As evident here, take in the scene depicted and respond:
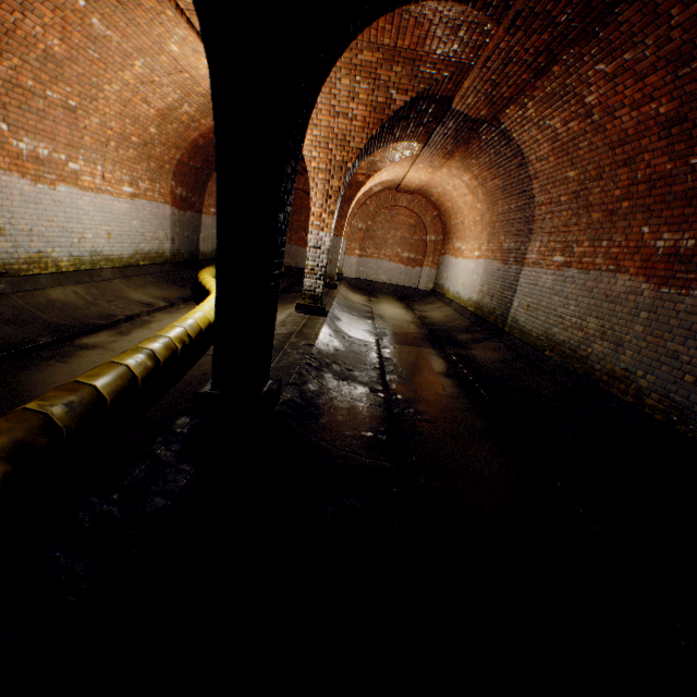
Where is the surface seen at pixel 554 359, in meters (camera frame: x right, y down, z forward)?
(3.82, 0.21, 6.45)

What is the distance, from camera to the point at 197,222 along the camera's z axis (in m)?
12.1

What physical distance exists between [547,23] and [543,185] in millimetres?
3778

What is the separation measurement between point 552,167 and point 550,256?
166 cm

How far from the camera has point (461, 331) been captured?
33.1ft

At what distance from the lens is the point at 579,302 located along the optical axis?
602 cm

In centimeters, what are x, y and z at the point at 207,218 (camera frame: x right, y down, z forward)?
(-515, -476, 1273)

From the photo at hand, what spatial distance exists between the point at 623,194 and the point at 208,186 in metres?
11.9

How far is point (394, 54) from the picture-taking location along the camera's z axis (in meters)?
5.04

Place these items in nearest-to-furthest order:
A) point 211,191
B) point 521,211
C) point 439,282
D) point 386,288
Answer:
point 521,211
point 211,191
point 439,282
point 386,288

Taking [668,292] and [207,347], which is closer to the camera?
[668,292]

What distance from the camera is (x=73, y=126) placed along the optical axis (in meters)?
6.37

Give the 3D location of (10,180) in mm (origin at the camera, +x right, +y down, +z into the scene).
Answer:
(-5378, -2676, 5543)

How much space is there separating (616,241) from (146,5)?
7.49 m

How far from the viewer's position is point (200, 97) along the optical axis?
7.98 metres

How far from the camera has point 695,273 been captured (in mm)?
4035

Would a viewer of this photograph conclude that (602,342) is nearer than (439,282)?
Yes

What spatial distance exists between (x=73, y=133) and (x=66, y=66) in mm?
1138

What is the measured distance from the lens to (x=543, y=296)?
23.5 feet

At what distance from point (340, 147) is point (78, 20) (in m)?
4.17

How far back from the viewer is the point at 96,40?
216 inches

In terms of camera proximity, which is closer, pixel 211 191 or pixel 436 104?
pixel 436 104

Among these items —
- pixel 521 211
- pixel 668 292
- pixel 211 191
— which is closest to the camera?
pixel 668 292
